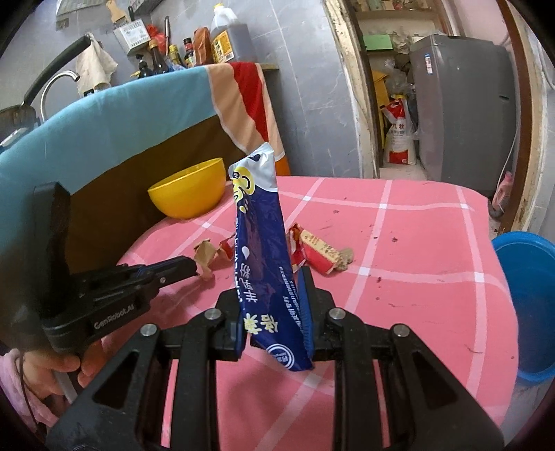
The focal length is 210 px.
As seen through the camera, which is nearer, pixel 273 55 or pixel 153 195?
pixel 153 195

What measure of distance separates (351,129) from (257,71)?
33.4 cm

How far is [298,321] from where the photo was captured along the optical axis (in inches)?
3.32

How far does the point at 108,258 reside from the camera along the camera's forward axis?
263mm

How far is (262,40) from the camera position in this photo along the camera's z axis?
50.6cm

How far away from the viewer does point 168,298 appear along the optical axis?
194 mm

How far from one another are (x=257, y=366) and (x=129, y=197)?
31.3 cm

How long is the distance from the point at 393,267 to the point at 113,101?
39.0cm

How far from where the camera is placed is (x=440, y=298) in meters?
0.11

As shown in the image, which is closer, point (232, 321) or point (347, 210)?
point (232, 321)

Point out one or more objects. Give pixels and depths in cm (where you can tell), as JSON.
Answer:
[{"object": "table", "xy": [416, 250], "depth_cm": 16.3}, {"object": "blue basin", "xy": [527, 305]}, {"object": "blue wrapper", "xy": [267, 257], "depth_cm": 10.1}]

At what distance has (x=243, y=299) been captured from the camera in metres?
0.08

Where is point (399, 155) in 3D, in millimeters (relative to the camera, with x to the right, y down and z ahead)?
(908, -469, 1292)

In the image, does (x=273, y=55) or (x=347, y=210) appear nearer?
(x=347, y=210)

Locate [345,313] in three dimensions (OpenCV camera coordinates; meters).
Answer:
(0.029, 0.038, 0.077)

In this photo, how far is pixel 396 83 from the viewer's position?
1.08 m

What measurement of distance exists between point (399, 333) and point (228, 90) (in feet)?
1.63

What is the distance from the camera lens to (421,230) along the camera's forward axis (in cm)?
17.9
